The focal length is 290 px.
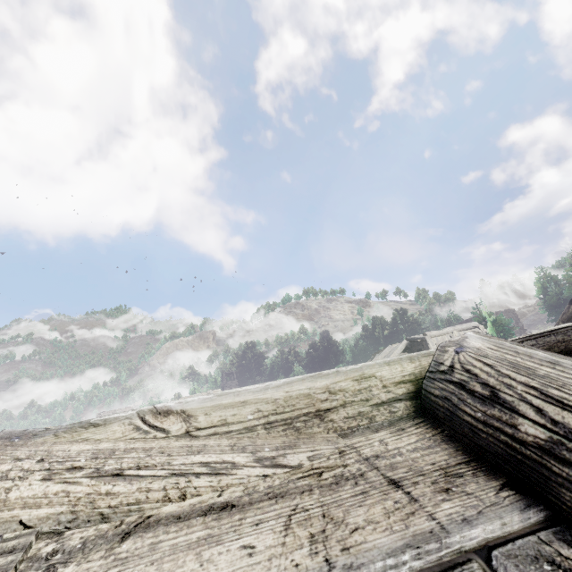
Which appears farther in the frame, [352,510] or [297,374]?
[297,374]

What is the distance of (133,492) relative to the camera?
1.00 m

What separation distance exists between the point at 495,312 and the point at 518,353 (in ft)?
153

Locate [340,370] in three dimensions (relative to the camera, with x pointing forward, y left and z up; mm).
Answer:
(1369, -263, -404)

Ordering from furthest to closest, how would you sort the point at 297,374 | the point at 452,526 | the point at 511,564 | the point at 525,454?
the point at 297,374 > the point at 525,454 > the point at 452,526 > the point at 511,564

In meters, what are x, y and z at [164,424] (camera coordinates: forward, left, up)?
(1.19, 0.51, -0.57)

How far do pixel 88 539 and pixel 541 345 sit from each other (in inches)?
165

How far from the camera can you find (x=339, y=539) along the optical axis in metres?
0.81

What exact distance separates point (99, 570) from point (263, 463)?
1.76 ft

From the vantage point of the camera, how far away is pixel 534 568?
0.68 meters

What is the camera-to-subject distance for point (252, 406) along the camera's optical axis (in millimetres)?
1257

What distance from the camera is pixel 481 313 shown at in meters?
25.9

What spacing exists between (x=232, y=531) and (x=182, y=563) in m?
0.15

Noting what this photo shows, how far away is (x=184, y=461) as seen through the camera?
1067mm

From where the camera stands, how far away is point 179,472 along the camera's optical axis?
1035mm

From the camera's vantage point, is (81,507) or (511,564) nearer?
(511,564)

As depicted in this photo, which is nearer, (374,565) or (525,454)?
(374,565)

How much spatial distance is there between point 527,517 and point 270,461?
79 cm

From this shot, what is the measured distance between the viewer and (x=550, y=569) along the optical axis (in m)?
0.68

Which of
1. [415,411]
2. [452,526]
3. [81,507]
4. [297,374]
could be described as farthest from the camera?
[297,374]

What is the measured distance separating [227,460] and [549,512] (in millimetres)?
1002

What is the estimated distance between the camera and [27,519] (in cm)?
95

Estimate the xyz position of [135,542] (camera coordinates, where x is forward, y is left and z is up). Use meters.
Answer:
(0.88, 0.46, -0.79)
